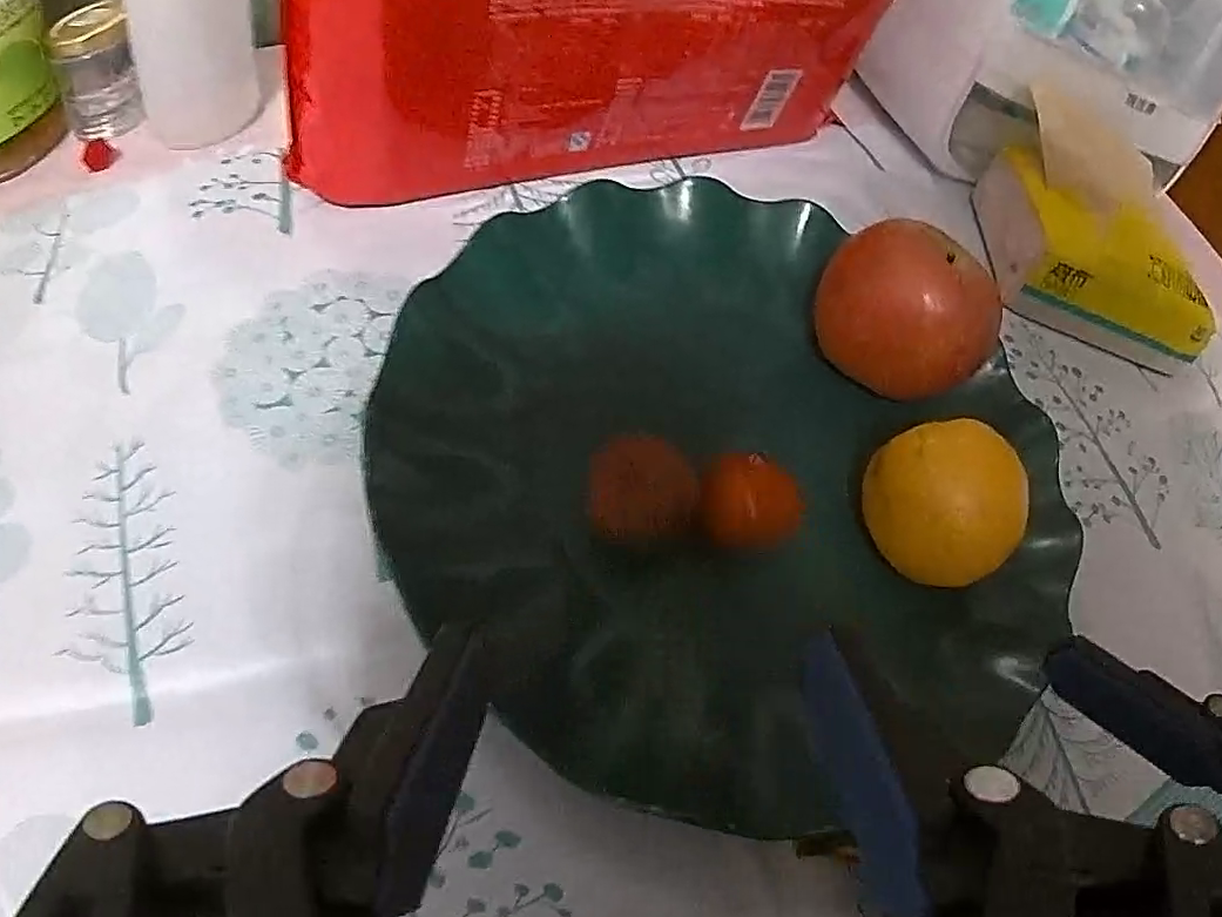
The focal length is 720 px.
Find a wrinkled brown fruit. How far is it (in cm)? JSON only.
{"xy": [641, 487], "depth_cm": 18.7}
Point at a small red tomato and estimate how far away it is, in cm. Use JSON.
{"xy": [749, 499], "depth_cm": 19.2}
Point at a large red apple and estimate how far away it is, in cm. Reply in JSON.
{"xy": [907, 308], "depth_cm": 22.9}
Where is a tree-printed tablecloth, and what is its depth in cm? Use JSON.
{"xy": [60, 487], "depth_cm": 18.3}
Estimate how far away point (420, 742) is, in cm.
8.3
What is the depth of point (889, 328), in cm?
23.3
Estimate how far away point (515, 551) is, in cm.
20.2
